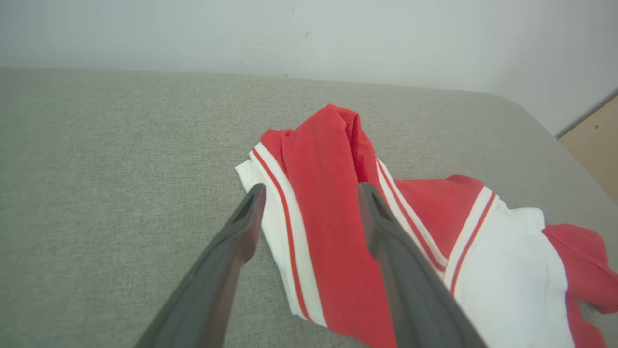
Input: I'd like to know the distance between the garment at (329, 251) and the spot at pixel (451, 232).
Output: Around 11.6 centimetres.
Input: The garment at (329, 251) is how far from the camera?
Output: Maybe 15.1 centimetres.
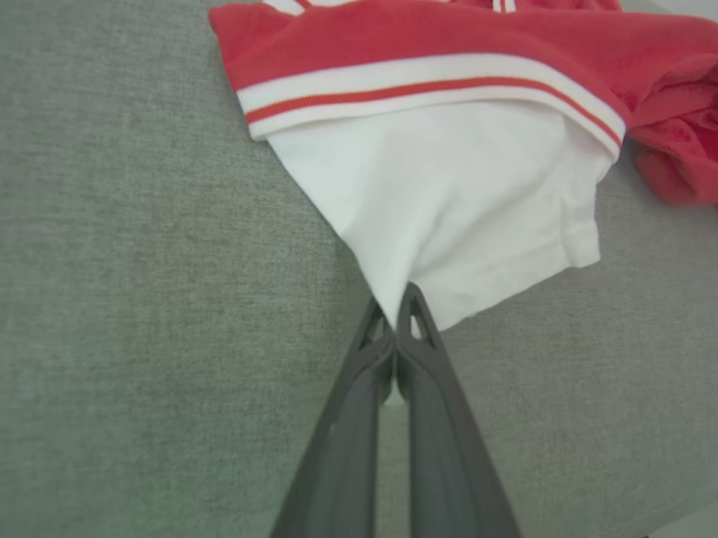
Input: I'd like to know the distance between the white sleeve at (450, 186) and the spot at pixel (301, 202).
Output: Around 5.2 centimetres.
Input: The white sleeve at (450, 186) is how far from the camera?
Output: Maybe 12.0 centimetres.
